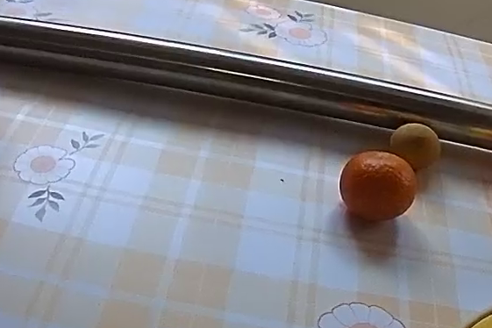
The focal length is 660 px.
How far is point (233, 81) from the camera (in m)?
0.378
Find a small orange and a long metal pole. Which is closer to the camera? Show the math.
Small orange: pixel (377, 182), depth ≈ 31.4 cm
Long metal pole: pixel (196, 67), depth ≈ 37.5 cm
Comparison: 31.4 < 37.5
Closer to the camera: small orange
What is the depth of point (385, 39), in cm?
50.1
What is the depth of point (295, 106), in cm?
38.4
